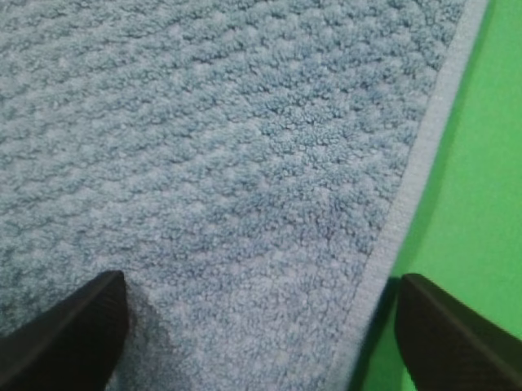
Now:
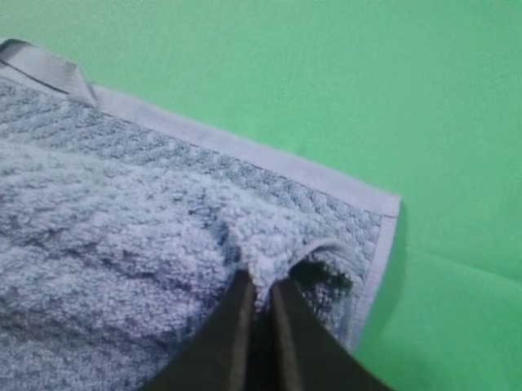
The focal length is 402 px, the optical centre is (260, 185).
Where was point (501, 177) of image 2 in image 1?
out of view
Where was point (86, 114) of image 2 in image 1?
out of view
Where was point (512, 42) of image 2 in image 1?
out of view
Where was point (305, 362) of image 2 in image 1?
on the gripper
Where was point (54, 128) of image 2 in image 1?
out of view
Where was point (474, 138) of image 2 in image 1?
out of view
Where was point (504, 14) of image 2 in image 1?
out of view
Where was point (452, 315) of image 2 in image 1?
out of view
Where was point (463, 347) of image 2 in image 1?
out of view
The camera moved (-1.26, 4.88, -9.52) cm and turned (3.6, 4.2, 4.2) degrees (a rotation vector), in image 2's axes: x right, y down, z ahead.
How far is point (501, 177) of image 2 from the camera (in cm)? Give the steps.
Same point in image 1: out of view, so can't triangulate
Depth by eye: about 23.3 cm
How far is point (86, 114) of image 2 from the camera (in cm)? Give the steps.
Same point in image 1: out of view, so can't triangulate
Depth by eye: about 21.2 cm
